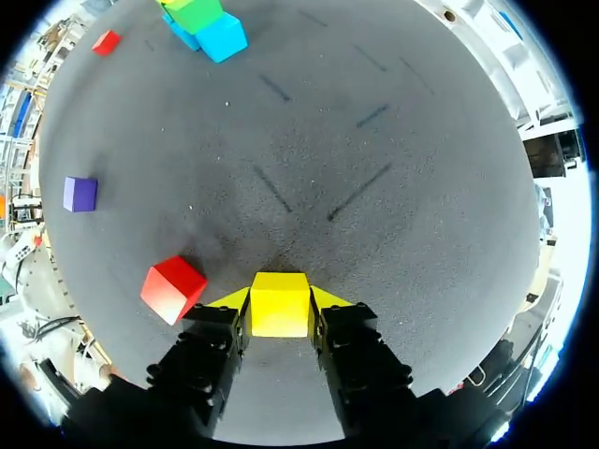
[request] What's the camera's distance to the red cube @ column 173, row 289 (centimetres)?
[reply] Roughly 9.2 centimetres.
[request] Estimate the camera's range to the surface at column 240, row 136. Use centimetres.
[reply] I'd say 11.5 centimetres.
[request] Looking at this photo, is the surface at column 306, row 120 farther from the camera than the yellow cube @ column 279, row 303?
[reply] yep
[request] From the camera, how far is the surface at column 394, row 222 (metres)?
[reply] Around 0.116 metres.
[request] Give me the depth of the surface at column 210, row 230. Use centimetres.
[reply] About 12.0 centimetres from the camera.
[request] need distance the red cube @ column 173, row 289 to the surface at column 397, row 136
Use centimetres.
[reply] Around 16.9 centimetres.
